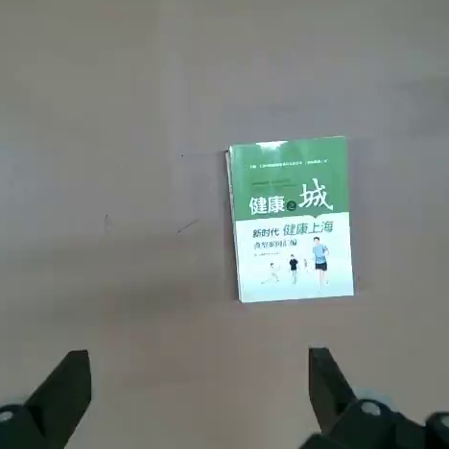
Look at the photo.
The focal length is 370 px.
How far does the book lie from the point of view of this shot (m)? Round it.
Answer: 0.55 m
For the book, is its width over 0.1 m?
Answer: Yep
